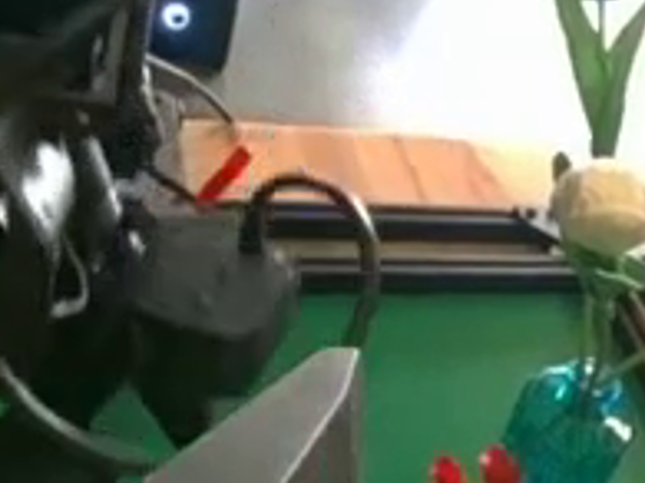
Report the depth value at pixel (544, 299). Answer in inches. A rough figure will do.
I'd estimate 30 inches.
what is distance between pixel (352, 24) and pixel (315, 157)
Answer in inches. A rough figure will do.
Estimated: 79 inches.
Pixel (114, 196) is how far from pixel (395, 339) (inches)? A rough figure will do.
I'd say 13 inches.
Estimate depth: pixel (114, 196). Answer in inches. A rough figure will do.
It's 16 inches away.
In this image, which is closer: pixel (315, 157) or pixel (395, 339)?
That's pixel (395, 339).
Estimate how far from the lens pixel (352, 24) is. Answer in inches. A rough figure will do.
109 inches, roughly.
